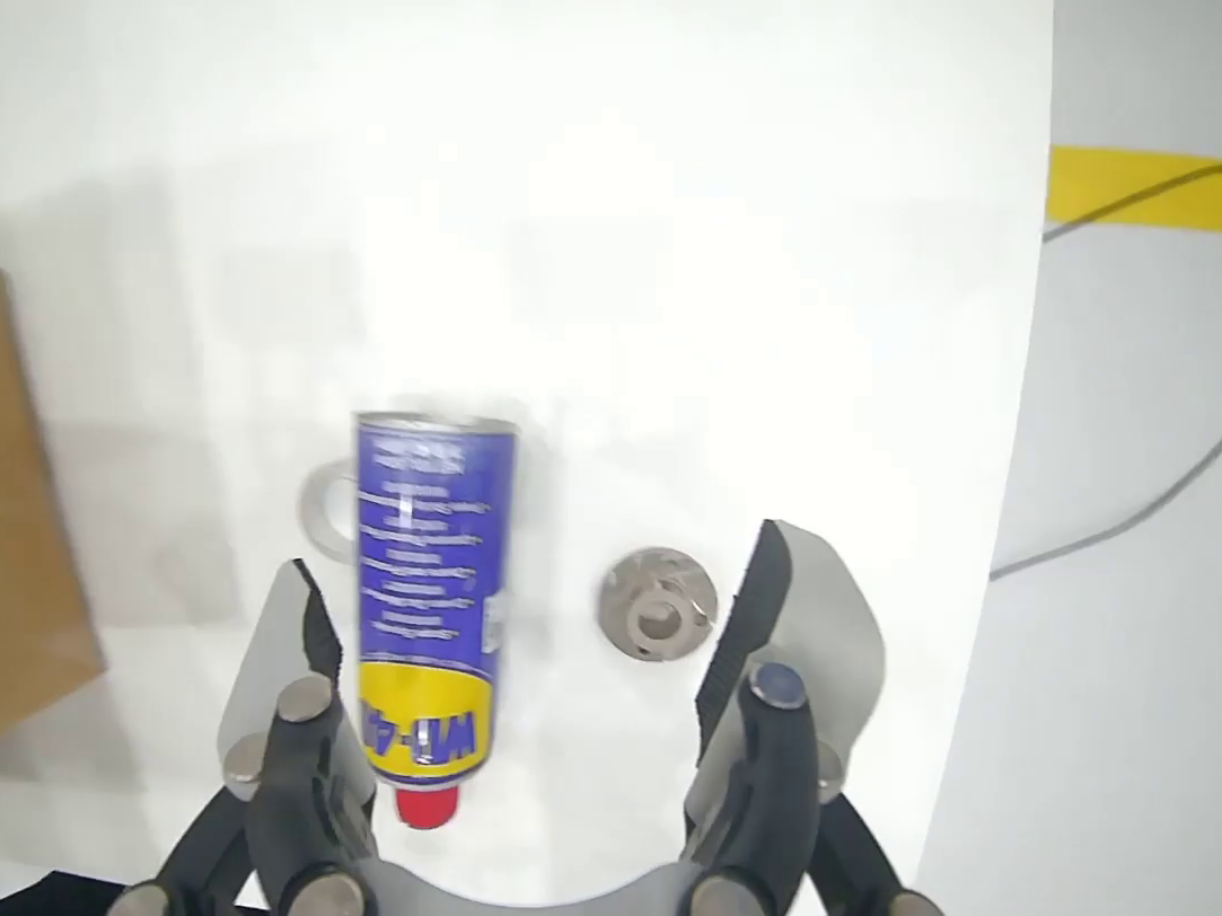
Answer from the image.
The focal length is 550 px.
Question: Range to the small metal flanged bushing near x=658, y=598, in cm?
Answer: 24.6 centimeters

Question: width of the small metal flanged bushing near x=658, y=598, in cm?
Answer: 5.4 centimeters

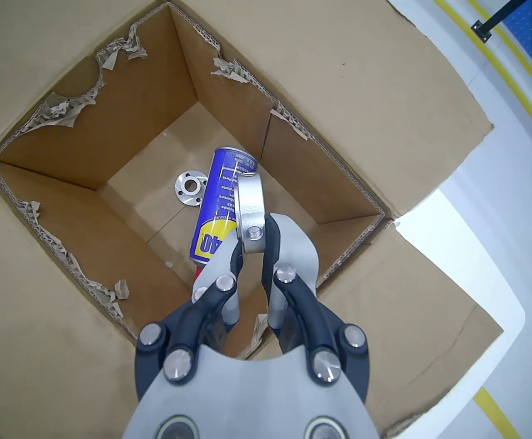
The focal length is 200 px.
Question: Range to the silver metal flange near x=250, y=212, in cm?
Answer: 11.5 centimeters

Question: width of the silver metal flange near x=250, y=212, in cm?
Answer: 1.6 centimeters

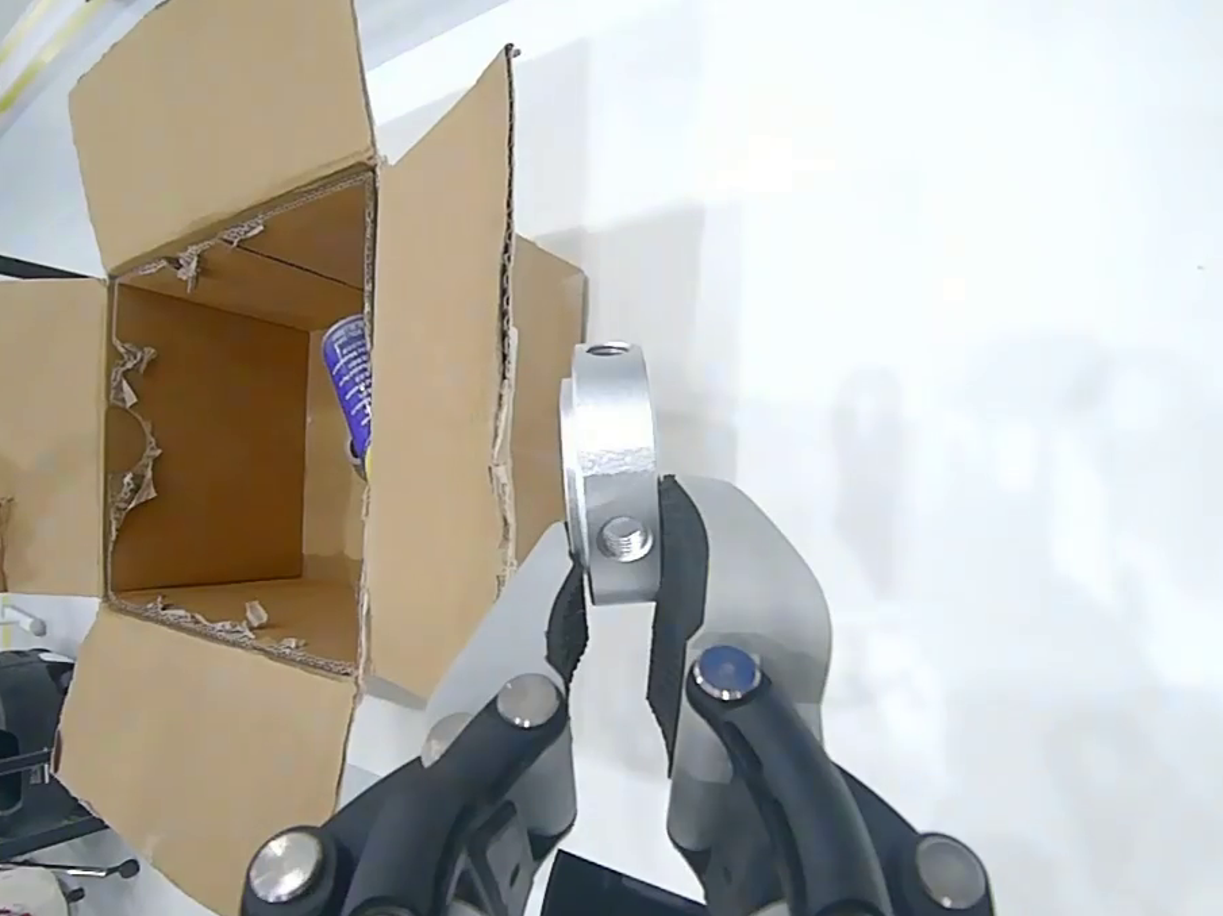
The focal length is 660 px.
Question: Range to the silver metal flange near x=604, y=397, in cm?
Answer: 11.5 centimeters

